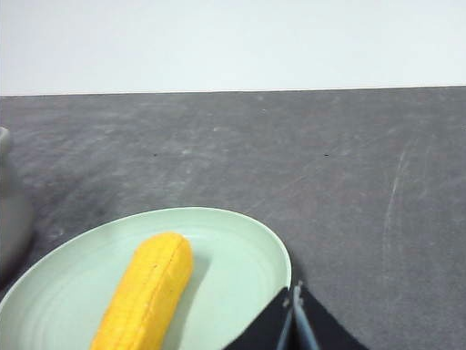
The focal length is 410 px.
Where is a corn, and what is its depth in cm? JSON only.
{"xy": [126, 345], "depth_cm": 23.2}
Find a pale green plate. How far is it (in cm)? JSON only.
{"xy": [48, 314], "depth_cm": 29.9}
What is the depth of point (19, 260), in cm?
34.4
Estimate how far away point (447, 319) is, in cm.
28.3
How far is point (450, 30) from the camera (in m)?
0.674
